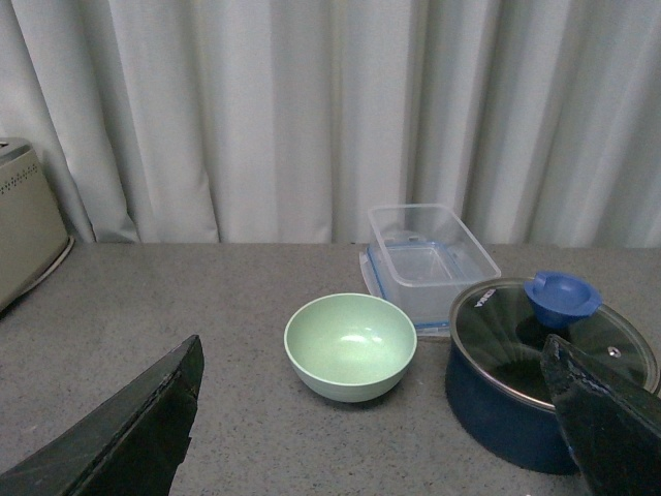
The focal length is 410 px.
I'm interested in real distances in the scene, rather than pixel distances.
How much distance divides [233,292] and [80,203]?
1.017 ft

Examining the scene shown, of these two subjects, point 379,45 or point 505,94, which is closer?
point 379,45

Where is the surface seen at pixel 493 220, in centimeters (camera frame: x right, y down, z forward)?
(27.6, -5.5, 69.8)

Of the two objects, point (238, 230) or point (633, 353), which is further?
point (238, 230)

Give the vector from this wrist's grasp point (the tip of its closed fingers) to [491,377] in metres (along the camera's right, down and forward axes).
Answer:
(0.119, 0.076, 0.223)

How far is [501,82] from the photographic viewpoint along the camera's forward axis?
60.4 centimetres

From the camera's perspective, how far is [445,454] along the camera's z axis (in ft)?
1.20

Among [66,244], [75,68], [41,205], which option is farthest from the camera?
[66,244]

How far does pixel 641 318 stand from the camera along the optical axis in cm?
53.2

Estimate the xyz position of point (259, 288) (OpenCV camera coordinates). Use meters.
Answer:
(-0.101, 0.051, 0.586)

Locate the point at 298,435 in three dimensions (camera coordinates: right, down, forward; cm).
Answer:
(-3.0, 17.1, 38.4)

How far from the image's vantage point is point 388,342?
0.45 metres

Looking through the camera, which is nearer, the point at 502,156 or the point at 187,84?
the point at 187,84

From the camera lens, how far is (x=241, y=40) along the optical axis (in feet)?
1.75

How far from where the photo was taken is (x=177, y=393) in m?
0.09

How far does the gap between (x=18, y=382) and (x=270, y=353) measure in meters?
0.28

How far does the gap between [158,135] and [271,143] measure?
0.528ft

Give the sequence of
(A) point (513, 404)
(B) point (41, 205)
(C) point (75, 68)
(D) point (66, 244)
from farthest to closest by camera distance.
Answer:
(D) point (66, 244) → (B) point (41, 205) → (C) point (75, 68) → (A) point (513, 404)

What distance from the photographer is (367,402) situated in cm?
41.6

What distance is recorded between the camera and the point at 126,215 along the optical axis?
2.199 feet

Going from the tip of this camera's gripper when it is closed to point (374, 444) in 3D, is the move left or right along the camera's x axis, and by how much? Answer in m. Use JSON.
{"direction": "right", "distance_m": 0.032}

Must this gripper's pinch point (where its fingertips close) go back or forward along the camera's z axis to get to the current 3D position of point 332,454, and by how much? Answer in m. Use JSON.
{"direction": "forward", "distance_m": 0.267}

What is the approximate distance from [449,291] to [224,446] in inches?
11.31

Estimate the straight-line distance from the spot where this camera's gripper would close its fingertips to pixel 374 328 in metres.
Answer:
0.38

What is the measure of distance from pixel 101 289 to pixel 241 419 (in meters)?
0.33

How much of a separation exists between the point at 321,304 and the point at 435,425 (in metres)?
0.17

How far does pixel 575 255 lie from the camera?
2.186 ft
